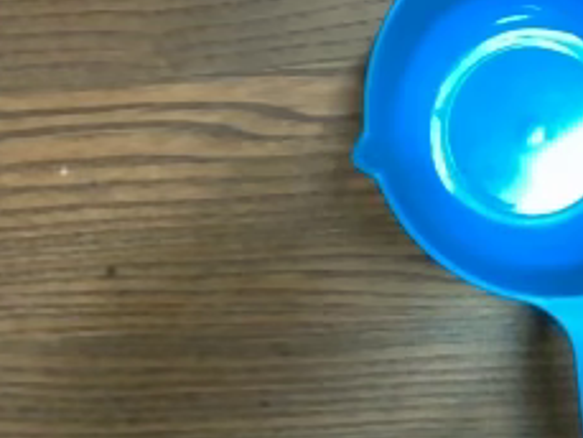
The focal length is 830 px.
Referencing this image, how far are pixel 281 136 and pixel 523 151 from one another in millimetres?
68

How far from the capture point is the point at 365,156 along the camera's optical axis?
0.614ft

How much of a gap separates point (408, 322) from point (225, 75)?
8.7cm

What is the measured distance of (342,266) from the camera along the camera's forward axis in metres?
0.236

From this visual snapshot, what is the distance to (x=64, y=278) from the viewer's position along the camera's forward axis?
9.81 inches

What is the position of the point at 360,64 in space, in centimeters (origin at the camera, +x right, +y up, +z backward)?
(2.0, 4.3, -23.6)

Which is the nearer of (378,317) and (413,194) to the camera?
(413,194)

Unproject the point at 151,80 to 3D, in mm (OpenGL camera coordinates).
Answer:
(-38, 39, -245)

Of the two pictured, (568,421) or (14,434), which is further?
(14,434)

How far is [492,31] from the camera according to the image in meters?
0.219

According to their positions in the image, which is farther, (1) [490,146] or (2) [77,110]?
(2) [77,110]

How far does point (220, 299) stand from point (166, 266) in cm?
1.8

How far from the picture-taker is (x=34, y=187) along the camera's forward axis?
0.822 feet

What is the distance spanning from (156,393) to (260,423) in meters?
0.032

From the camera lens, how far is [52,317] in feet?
0.820

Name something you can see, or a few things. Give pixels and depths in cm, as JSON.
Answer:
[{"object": "scoop", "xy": [558, 131], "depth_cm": 22.0}]

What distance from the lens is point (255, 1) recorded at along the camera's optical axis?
0.240 meters

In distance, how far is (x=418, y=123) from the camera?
216mm
